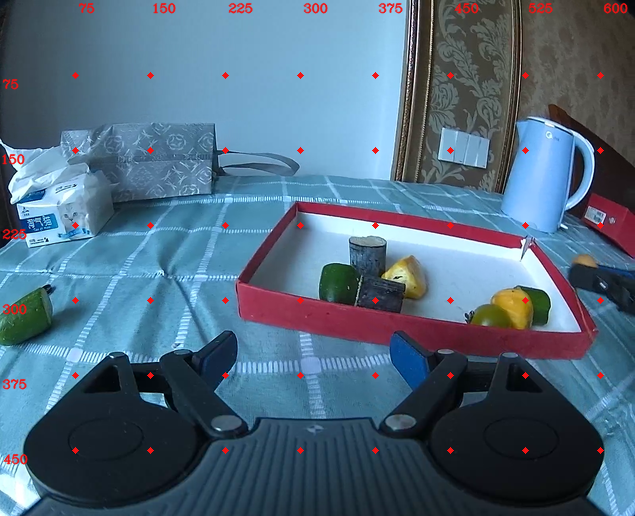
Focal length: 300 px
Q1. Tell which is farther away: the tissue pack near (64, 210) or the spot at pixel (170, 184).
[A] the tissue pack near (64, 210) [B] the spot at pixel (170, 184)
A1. B

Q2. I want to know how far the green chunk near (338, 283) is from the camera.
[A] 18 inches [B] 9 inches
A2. B

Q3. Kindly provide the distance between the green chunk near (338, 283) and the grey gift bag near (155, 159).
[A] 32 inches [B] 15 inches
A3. B

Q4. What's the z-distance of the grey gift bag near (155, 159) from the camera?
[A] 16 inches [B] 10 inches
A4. A

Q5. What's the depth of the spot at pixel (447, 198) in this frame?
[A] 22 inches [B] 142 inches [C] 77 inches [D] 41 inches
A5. A

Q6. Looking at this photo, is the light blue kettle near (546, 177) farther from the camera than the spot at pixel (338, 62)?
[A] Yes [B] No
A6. B

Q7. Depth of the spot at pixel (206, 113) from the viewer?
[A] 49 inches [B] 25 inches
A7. B

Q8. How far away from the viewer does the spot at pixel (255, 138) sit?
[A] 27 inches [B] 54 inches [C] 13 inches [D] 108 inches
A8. A

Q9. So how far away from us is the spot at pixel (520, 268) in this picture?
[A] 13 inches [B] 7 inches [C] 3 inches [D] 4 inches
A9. A

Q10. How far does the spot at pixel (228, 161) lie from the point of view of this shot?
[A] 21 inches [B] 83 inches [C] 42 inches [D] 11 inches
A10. A

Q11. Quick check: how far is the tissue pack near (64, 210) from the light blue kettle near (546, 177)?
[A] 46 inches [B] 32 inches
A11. B

